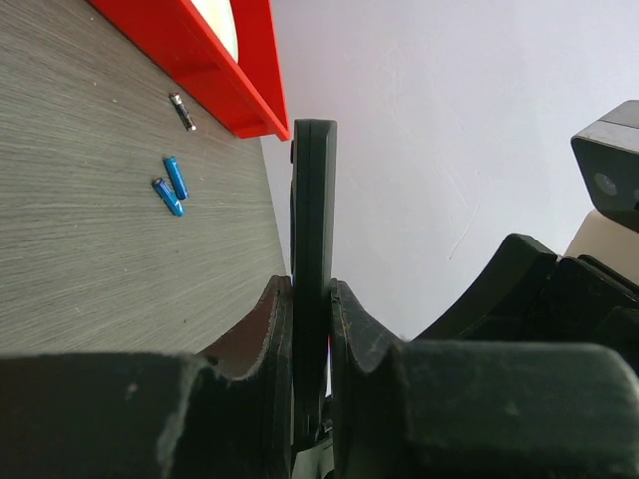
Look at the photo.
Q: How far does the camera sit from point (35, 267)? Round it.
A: It's 22 cm away.
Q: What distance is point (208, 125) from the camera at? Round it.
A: 50 cm from the camera.
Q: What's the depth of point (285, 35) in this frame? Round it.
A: I'd estimate 74 cm.
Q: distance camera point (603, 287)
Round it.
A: Its depth is about 14 cm.
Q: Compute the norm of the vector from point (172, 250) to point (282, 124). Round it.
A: I'd say 27 cm.
